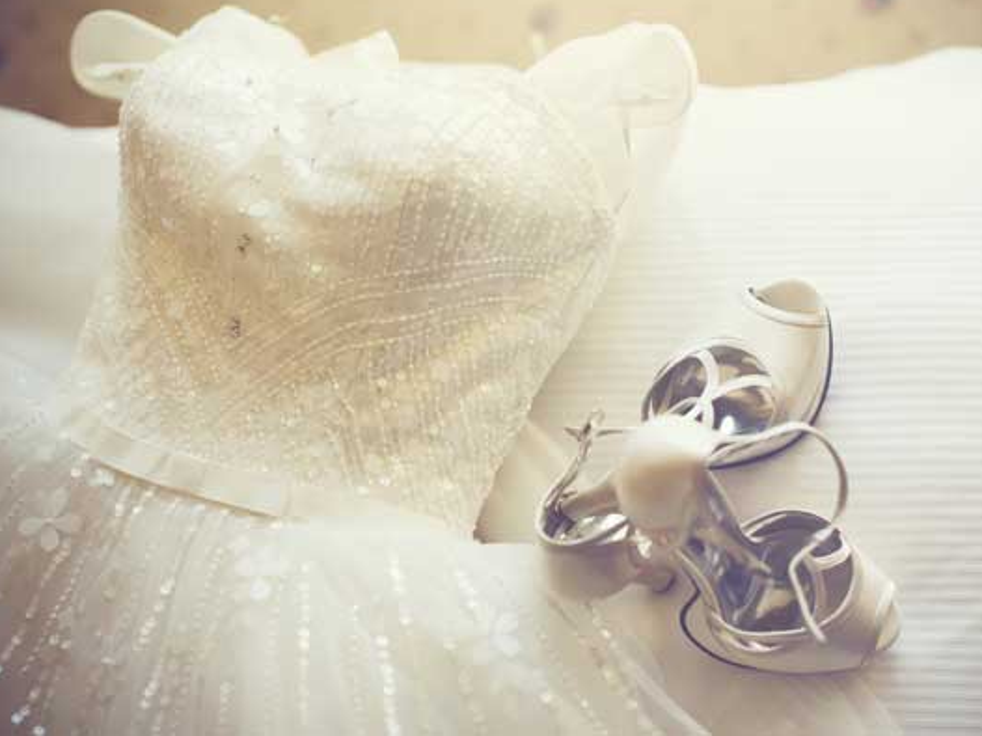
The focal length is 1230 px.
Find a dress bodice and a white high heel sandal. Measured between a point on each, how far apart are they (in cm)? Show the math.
Dress bodice: pixel (332, 272), depth ≈ 69.6 cm
White high heel sandal: pixel (710, 395), depth ≈ 73.7 cm
Gap in the image plane ≈ 23.0 cm
Depth gap = 73.7 - 69.6 = 4.1 cm
Distance = √(gap in the image plane² + depth gap²) = √(23.0² + 4.1²) = 23.4 cm
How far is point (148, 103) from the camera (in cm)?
72.5
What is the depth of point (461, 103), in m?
0.704
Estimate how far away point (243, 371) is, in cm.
70.8
